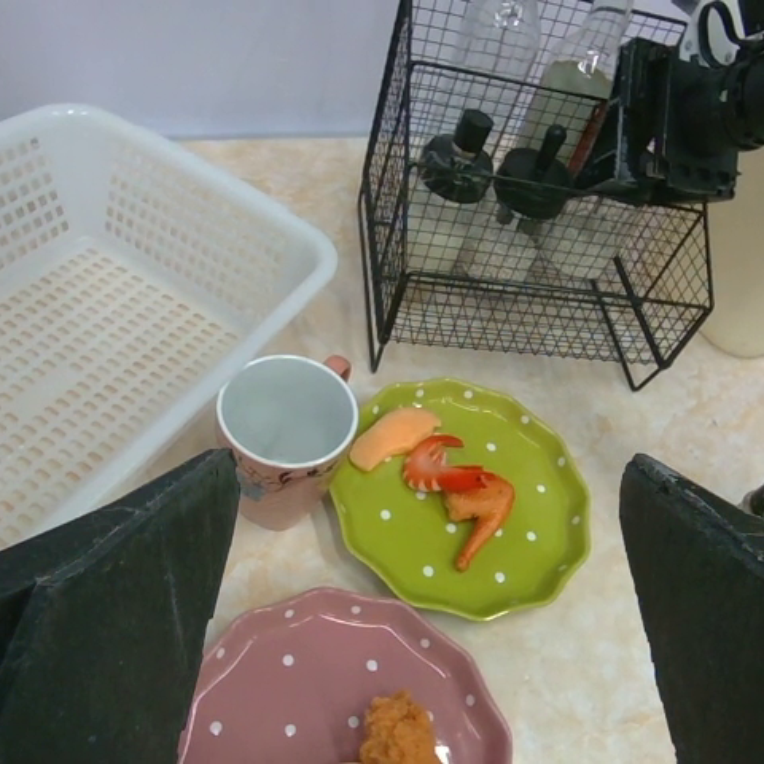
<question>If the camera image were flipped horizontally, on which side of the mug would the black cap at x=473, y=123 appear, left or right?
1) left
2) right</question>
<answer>1</answer>
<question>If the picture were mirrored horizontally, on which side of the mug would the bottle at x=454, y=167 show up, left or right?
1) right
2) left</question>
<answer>2</answer>
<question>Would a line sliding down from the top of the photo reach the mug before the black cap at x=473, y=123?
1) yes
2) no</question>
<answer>2</answer>
